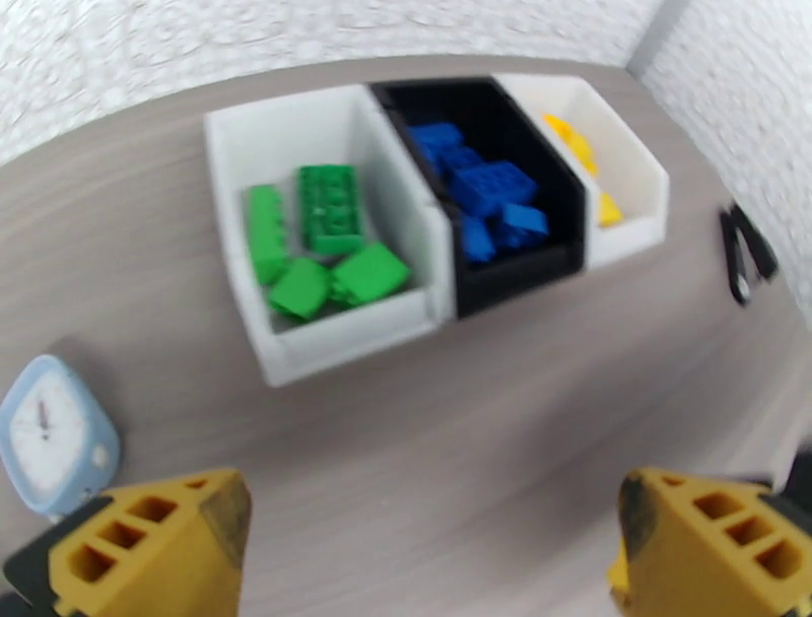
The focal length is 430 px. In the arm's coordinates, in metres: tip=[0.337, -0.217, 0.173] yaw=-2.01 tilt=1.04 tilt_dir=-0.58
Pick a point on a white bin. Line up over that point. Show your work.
White bin: pixel (258, 142)
Spot straight below the gripper: (362, 514)
Offset right in the picture ~ -0.102 m
Offset up in the picture ~ 0.235 m
Picture right, in the arm's axes = (cos(yaw), sin(yaw)) = (cos(-2.01), sin(-2.01)) = (-0.425, -0.905)
Picture up, in the arm's axes = (-sin(yaw), cos(yaw)) = (0.905, -0.425)
Move = offset right * picture right + offset up * picture up = -0.102 * (-0.425, -0.905) + 0.235 * (0.905, -0.425) = (0.256, -0.008) m
Target = tip + move = (0.337, -0.217) + (0.256, -0.008) = (0.593, -0.225) m
Distance to move = sqrt(0.256**2 + (-0.008)**2) = 0.256 m
Already lined up (within 0.02 m)? 0.256 >= 0.02, so no
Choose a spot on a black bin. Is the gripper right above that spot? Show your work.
Black bin: pixel (475, 104)
Spot straight below the gripper: (362, 514)
Offset right in the picture ~ 0.065 m
Offset up in the picture ~ 0.316 m
Picture right, in the arm's axes = (cos(yaw), sin(yaw)) = (cos(-2.01), sin(-2.01)) = (-0.425, -0.905)
Picture up, in the arm's axes = (-sin(yaw), cos(yaw)) = (0.905, -0.425)
Move = offset right * picture right + offset up * picture up = 0.065 * (-0.425, -0.905) + 0.316 * (0.905, -0.425) = (0.258, -0.193) m
Target = tip + move = (0.337, -0.217) + (0.258, -0.193) = (0.595, -0.410) m
Distance to move = sqrt(0.258**2 + (-0.193)**2) = 0.322 m
Lined up (within 0.02 m)? 0.322 >= 0.02, so no
